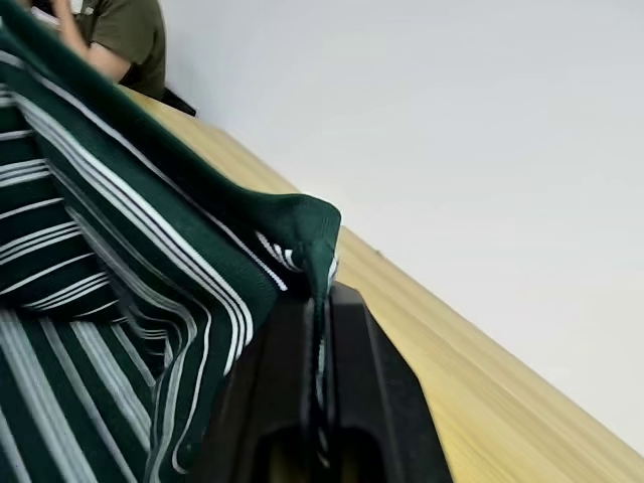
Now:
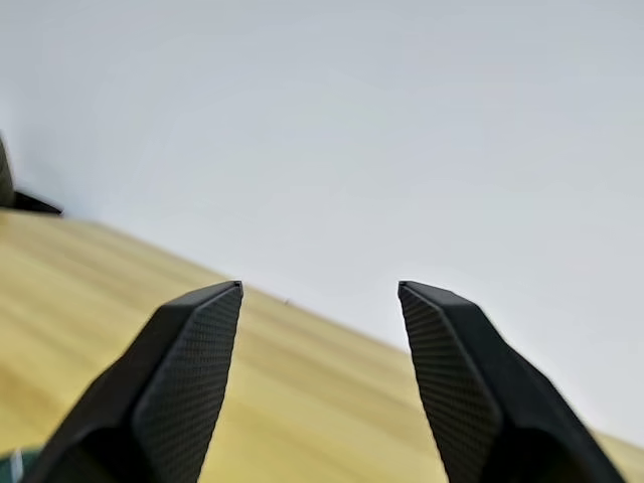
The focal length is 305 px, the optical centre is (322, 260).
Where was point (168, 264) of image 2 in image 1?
[282, 187]
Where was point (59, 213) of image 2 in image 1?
[194, 115]
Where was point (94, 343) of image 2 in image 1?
hidden
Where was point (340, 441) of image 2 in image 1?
[427, 382]
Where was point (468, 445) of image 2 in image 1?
on the gripper
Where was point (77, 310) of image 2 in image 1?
hidden
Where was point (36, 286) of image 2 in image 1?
hidden
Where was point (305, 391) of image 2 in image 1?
[397, 333]
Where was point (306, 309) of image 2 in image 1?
[393, 264]
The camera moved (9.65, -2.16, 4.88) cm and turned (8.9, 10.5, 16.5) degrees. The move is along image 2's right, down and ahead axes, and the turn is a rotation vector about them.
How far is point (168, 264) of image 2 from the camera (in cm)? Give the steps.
Same point in image 1: (282, 187)
Lens distortion: small
Corrected for the turn = (282, 187) rotated by (-8.9, -10.5, -16.5) degrees = (212, 256)
Disparity in x = 212 − 168 = 44 px
Pixels from centre = 212 − 322 = -110 px
Depth = (focal length × move right − pixels from centre × move ahead) ÷ disparity = (305 × 9.65 − (-110) × 4.88) ÷ 44 = (2943.25 − (-536.8)) ÷ 44 = 3480.05 ÷ 44 = 79.1 cm
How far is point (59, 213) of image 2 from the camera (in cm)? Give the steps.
Same point in image 1: (194, 115)
Lens distortion: small
Corrected for the turn = (194, 115) rotated by (-8.9, -10.5, -16.5) degrees = (99, 208)
Disparity in x = 99 − 59 = 40 px
Pixels from centre = 99 − 322 = -223 px
Depth = (focal length × move right − pixels from centre × move ahead) ÷ disparity = (305 × 9.65 − (-223) × 4.88) ÷ 40 = (2943.25 − (-1088.24)) ÷ 40 = 4031.49 ÷ 40 = 100.8 cm
